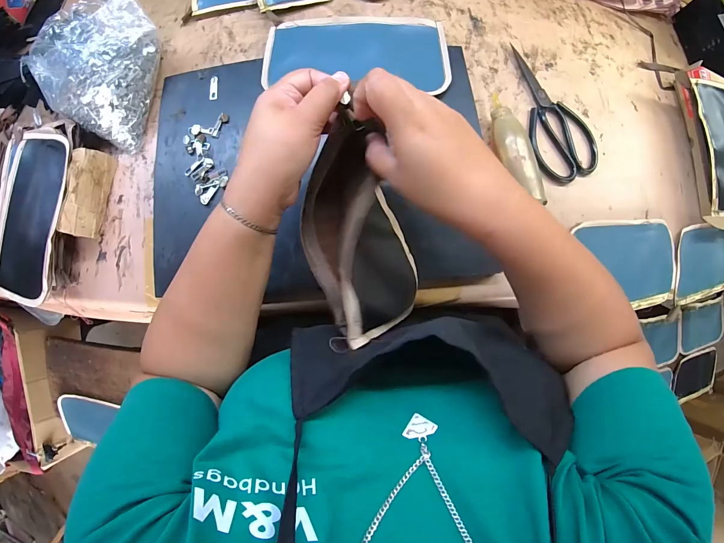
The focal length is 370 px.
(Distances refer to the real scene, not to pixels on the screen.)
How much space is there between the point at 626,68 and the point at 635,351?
487 millimetres

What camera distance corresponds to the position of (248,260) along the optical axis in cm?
27.4

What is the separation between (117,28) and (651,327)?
3.596 feet

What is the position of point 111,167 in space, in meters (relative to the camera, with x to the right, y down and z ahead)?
(-0.342, -0.132, 0.403)

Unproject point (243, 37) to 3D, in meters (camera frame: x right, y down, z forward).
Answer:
(-0.169, -0.327, 0.425)

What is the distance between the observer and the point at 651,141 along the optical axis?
433 mm

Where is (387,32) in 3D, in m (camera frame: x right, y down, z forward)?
(0.034, -0.304, 0.401)

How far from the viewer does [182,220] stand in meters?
0.393

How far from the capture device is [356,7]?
1.396ft

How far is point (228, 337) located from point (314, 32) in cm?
38.5

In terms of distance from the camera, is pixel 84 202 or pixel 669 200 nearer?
pixel 84 202

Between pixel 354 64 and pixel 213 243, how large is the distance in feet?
0.927

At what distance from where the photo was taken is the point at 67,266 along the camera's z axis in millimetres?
397

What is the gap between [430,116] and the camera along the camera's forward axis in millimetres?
235

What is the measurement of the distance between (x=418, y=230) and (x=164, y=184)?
1.004 ft

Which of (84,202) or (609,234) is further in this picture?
(609,234)

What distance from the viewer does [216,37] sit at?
42.5 centimetres

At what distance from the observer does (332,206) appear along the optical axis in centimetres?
31.7

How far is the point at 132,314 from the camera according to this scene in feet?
1.403

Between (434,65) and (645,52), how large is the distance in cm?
46.0
